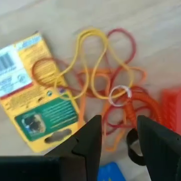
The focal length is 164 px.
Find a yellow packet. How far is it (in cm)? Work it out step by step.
Pixel: (25, 98)
Endpoints: (4, 110), (63, 76)
Size in pixels = sqrt((63 - 4)^2 + (110 - 76)^2) = 68 px
True size ≈ 7.1 cm
Distance from the camera = focal length * true size / size in pixels = 164 * 7.1 / 68 = 17.1 cm
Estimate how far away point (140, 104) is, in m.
0.193
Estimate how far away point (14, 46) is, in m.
0.153
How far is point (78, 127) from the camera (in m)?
0.182
